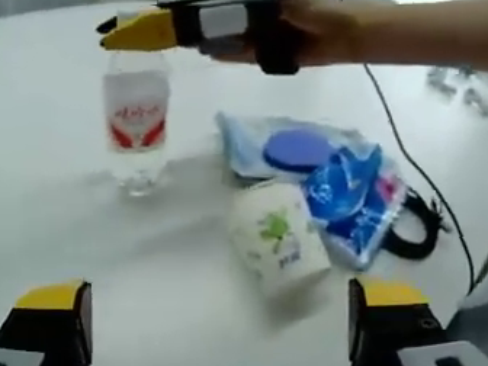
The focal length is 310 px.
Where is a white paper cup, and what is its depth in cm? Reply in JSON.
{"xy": [279, 233], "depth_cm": 21.6}
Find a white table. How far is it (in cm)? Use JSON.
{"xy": [6, 217], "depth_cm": 25.0}
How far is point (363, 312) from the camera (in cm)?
7.9
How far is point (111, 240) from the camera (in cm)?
25.6
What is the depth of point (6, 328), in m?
0.07
